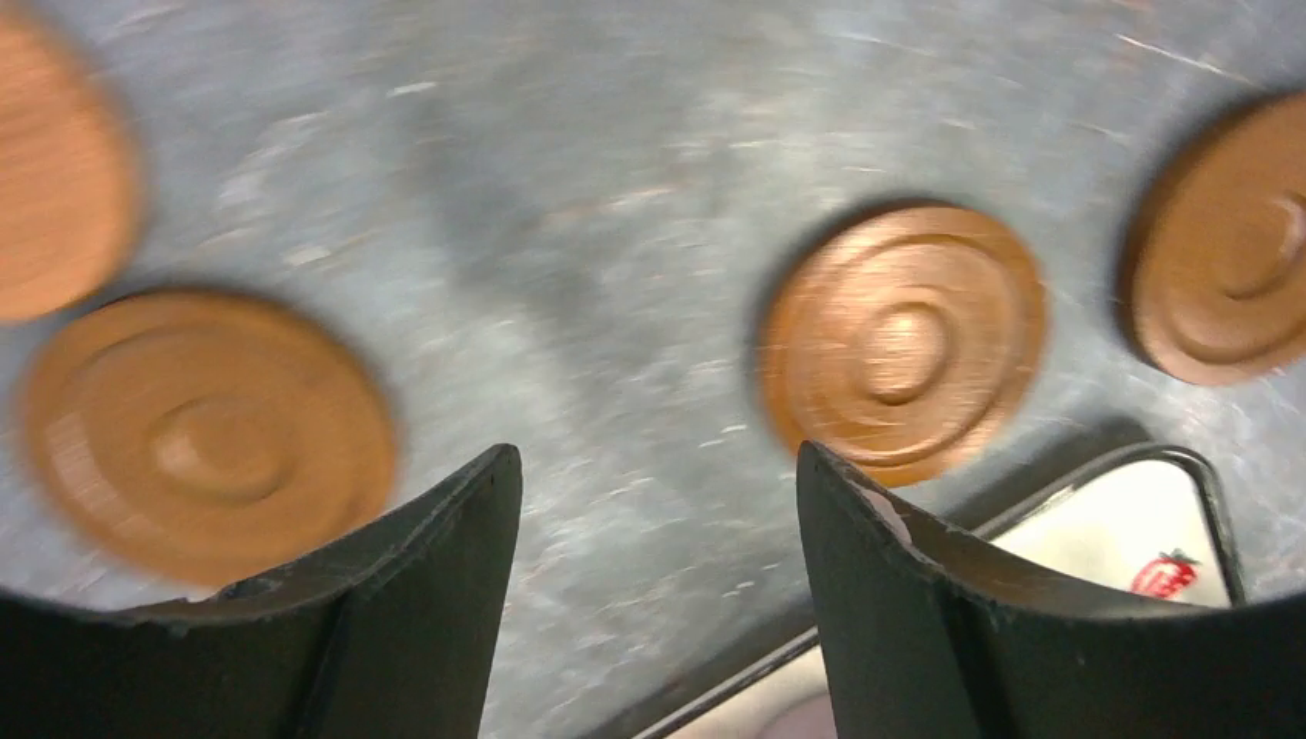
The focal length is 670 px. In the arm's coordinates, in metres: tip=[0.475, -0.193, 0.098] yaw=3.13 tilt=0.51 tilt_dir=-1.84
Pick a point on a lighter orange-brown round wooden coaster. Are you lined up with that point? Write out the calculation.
Lighter orange-brown round wooden coaster: pixel (70, 191)
Going straight down, the gripper lands at: (622, 333)
Gap right in the image ≈ -0.149 m
Gap up in the image ≈ 0.052 m
Image right, in the arm's axes = (cos(yaw), sin(yaw)) = (cos(3.13), sin(3.13)) = (-1.000, 0.012)
Image up, in the arm's axes = (-sin(yaw), cos(yaw)) = (-0.012, -1.000)
Move = gap right × image right + gap up × image up = -0.149 × (-1.000, 0.012) + 0.052 × (-0.012, -1.000) = (0.148, -0.054) m
New position = tip + move = (0.475, -0.193) + (0.148, -0.054) = (0.623, -0.247) m
Length of the move = √(0.148² + (-0.054)²) = 0.158 m
Lined up (within 0.02 m)? 0.158 ≥ 0.02, so no
